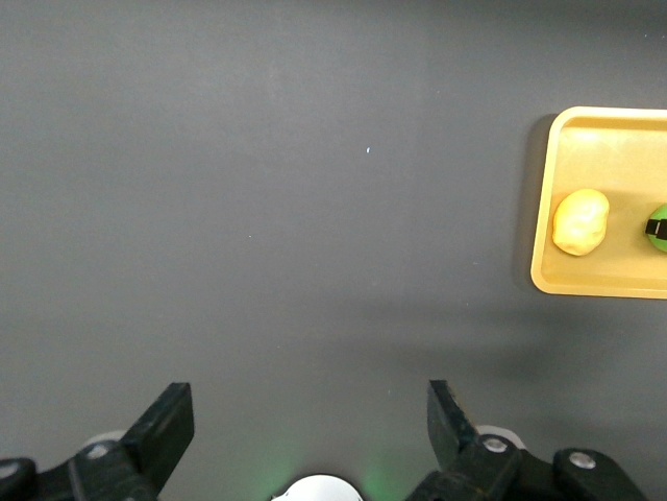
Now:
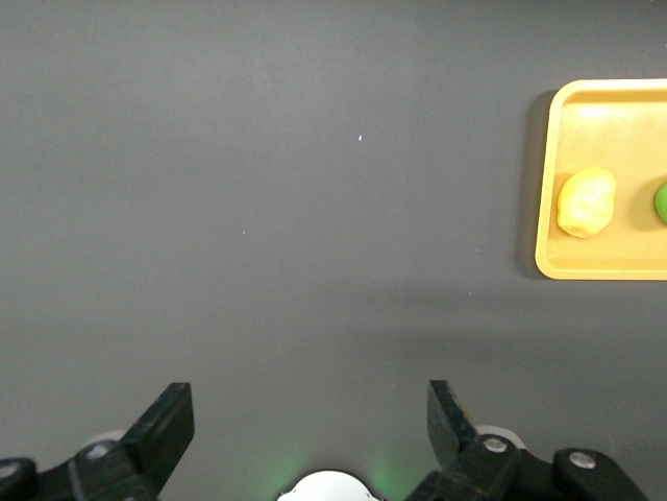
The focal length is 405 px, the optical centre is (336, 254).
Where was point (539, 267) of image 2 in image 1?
[534, 282]
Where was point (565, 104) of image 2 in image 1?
[563, 128]
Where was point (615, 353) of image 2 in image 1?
[602, 367]
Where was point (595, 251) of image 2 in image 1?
[587, 268]
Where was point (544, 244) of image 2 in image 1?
[539, 260]
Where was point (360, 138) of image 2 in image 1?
[367, 150]
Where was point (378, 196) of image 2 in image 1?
[383, 207]
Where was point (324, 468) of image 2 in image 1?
[317, 472]
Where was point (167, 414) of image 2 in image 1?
on the gripper
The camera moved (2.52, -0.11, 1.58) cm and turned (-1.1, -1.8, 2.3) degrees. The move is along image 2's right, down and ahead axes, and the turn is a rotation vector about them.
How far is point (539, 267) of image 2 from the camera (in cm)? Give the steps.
In image 1: (534, 282)
Lens distortion: small
Corrected for the turn = (534, 282) rotated by (1.1, 1.8, -2.3) degrees = (551, 266)
Parallax in x = 551 − 539 = 12 px
Pixels from centre = 551 − 336 = 215 px
Depth = (focal length × move right − pixels from centre × move ahead) ÷ parallax = (405 × 2.52 − 215 × 1.58) ÷ 12 = (1020.6 − 339.7) ÷ 12 = 680.9 ÷ 12 = 56.7 cm
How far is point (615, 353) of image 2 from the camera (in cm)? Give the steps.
In image 1: (602, 367)
Lens distortion: small
Corrected for the turn = (602, 367) rotated by (1.1, 1.8, -2.3) degrees = (623, 350)
Parallax in x = 623 − 615 = 8 px, too small to triangulate
Estimated depth ≈ 61.1 cm
